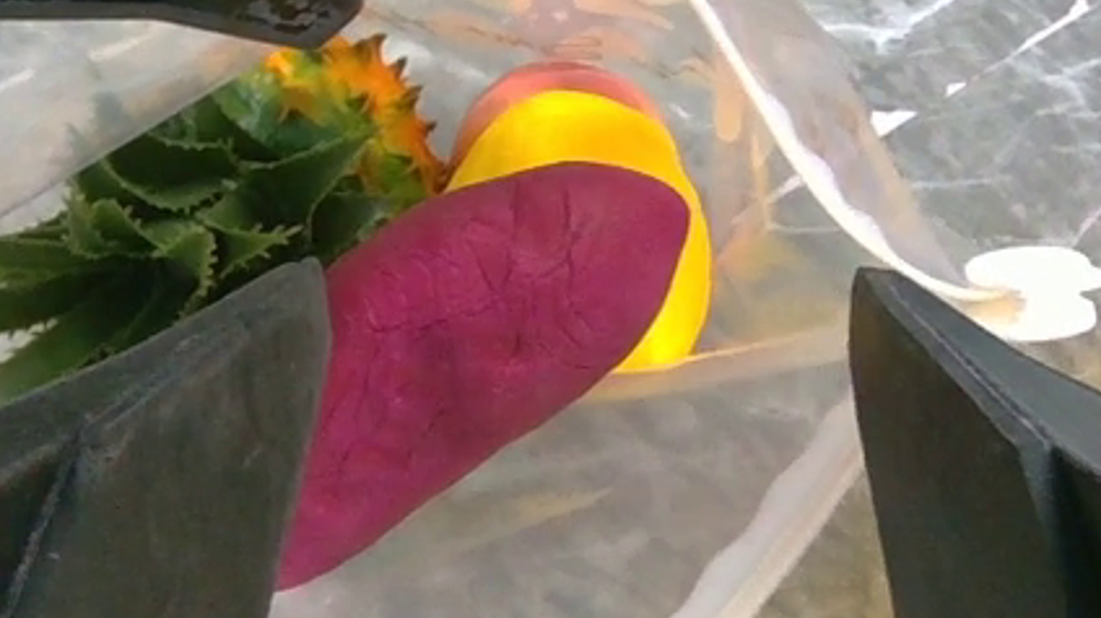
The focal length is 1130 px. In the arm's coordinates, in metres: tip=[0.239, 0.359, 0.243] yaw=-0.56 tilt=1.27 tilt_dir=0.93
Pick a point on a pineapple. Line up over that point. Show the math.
Pineapple: pixel (271, 175)
Where the gripper would land: (524, 372)
Error right in the image ≈ -0.049 m
Error up in the image ≈ 0.045 m
Image right, in the arm's axes = (cos(yaw), sin(yaw)) = (cos(-0.56), sin(-0.56)) = (0.847, -0.531)
Image up, in the arm's axes = (-sin(yaw), cos(yaw)) = (0.531, 0.847)
Move = error right × image right + error up × image up = -0.049 × (0.847, -0.531) + 0.045 × (0.531, 0.847) = (-0.018, 0.064) m
Target = tip + move = (0.239, 0.359) + (-0.018, 0.064) = (0.221, 0.423) m
Distance to move = √((-0.018)² + 0.064²) = 0.066 m
Already lined up (within 0.02 m)? 0.066 ≥ 0.02, so no
